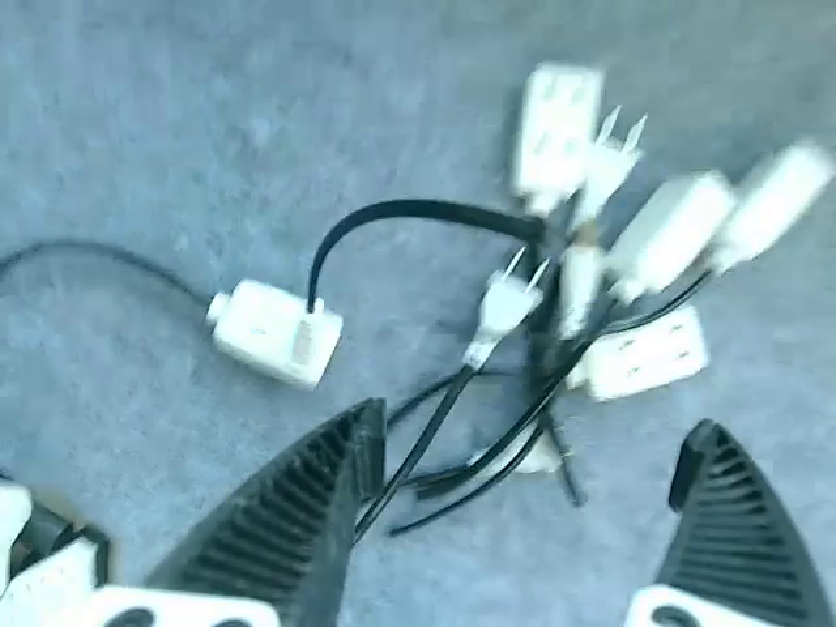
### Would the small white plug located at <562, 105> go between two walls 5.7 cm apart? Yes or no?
Yes

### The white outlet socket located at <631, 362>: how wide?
2.6 cm

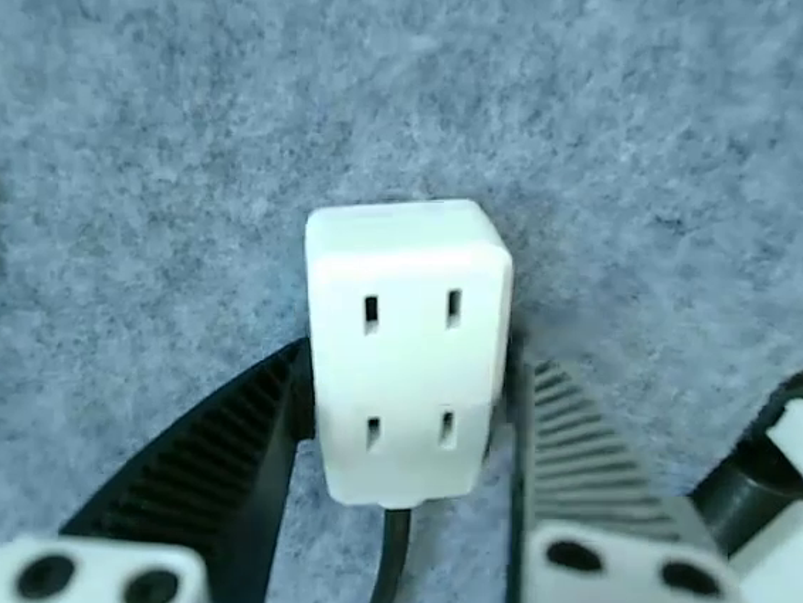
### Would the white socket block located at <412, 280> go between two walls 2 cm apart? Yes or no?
No

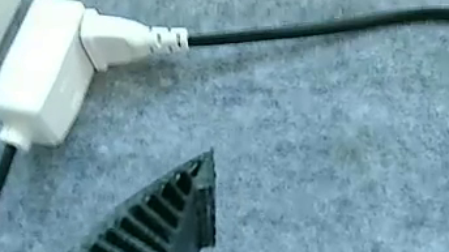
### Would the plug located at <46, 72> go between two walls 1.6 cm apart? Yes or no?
No

